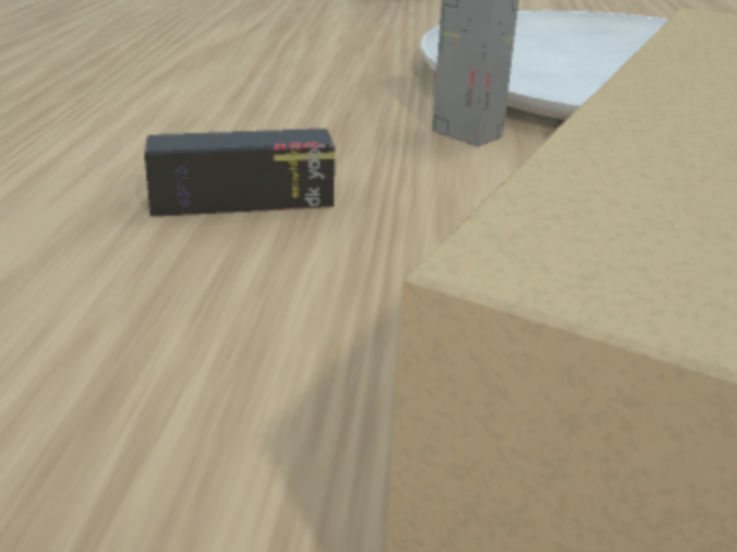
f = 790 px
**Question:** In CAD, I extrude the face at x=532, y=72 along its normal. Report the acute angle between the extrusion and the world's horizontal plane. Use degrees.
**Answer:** 90

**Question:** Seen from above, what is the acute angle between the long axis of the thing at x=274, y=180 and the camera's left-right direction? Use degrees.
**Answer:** 11

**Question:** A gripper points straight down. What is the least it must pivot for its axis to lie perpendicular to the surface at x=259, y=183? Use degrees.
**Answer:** 90

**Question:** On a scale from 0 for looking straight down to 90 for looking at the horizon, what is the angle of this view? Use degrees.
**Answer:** 59

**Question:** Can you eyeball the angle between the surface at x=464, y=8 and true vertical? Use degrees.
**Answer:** 0

